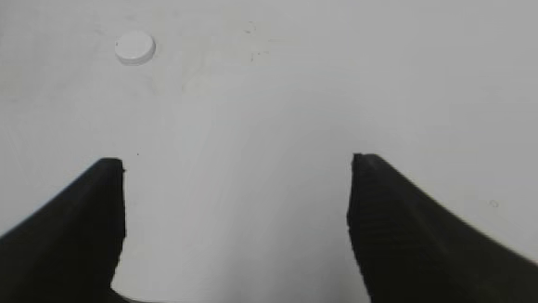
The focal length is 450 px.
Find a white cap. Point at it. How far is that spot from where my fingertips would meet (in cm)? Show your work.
Where the fingertips would meet: at (238, 189), depth ≈ 12.1 cm
White cap: at (134, 47), depth ≈ 45.4 cm
Ahead = object depth - fingertip depth = 45.4 - 12.1 = 33.3 cm
Right of the fingertips ≈ -10.7 cm
Down from the fingertips ≈ -7.1 cm
Distance = √(ahead² + right² + down²) = √(33.3² + (-10.7)² + (-7.1)²) = 35.7 cm
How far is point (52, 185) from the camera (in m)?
0.371
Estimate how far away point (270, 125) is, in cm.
40.0
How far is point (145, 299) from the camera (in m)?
0.317
